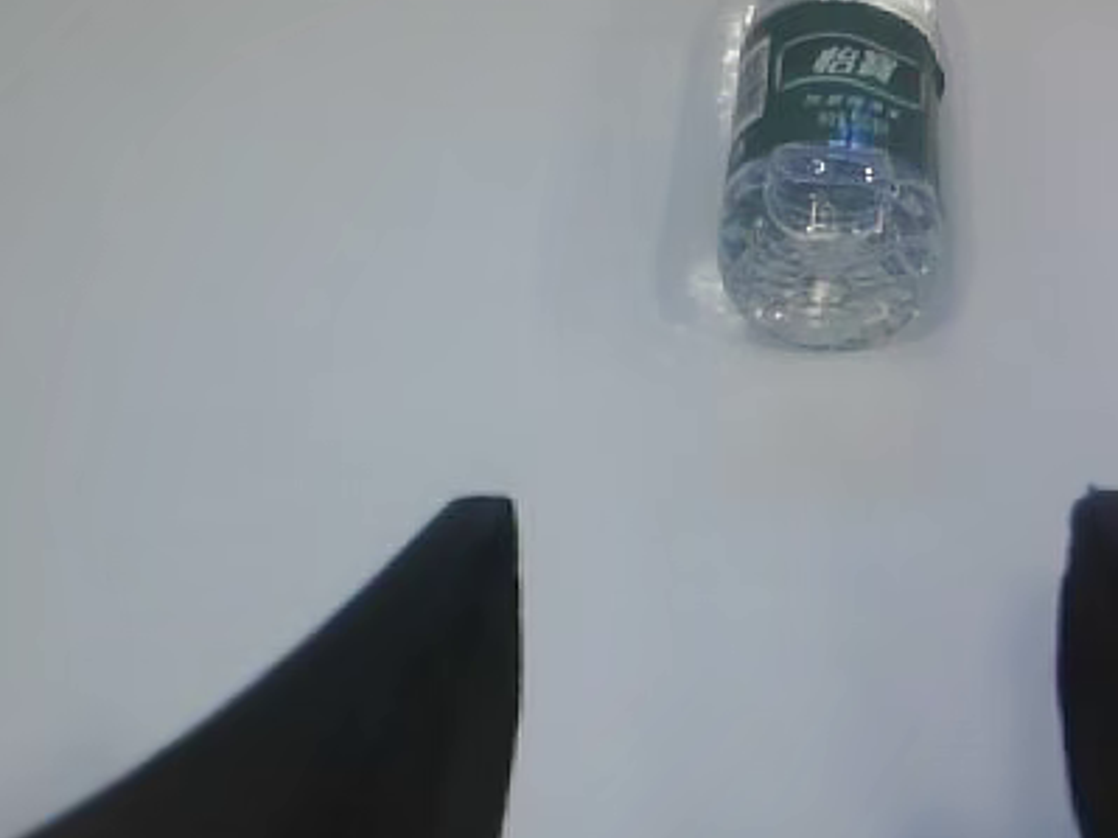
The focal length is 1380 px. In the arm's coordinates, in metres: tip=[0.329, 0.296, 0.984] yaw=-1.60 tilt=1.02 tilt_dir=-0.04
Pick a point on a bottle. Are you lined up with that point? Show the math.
Bottle: at (833, 211)
Spot straight below the gripper: below the image
Offset right in the image ≈ 0.018 m
Offset up in the image ≈ 0.175 m
Image right, in the arm's axes = (cos(yaw), sin(yaw)) = (cos(-1.60), sin(-1.60)) = (-0.029, -1.000)
Image up, in the arm's axes = (-sin(yaw), cos(yaw)) = (1.000, -0.029)
Move = offset right · image right + offset up · image up = 0.018 · (-0.029, -1.000) + 0.175 · (1.000, -0.029) = (0.174, -0.023) m
Target = tip + move = (0.329, 0.296) + (0.174, -0.023) = (0.503, 0.273) m
Distance to move = √(0.174² + (-0.023)²) = 0.176 m
Lined up (within 0.02 m)? 0.176 ≥ 0.02, so no
